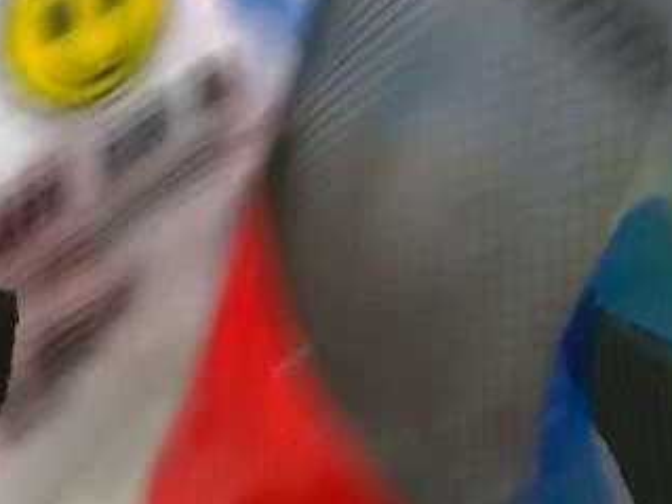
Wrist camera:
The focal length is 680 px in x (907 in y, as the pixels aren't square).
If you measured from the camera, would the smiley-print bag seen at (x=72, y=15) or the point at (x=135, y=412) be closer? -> smiley-print bag seen at (x=72, y=15)
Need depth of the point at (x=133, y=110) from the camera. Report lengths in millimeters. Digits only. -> 367
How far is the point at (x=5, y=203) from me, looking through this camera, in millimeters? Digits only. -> 305
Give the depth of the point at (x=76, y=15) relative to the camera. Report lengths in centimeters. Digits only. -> 33.3
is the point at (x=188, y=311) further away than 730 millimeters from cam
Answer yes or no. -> No.
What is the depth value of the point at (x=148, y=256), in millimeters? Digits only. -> 392
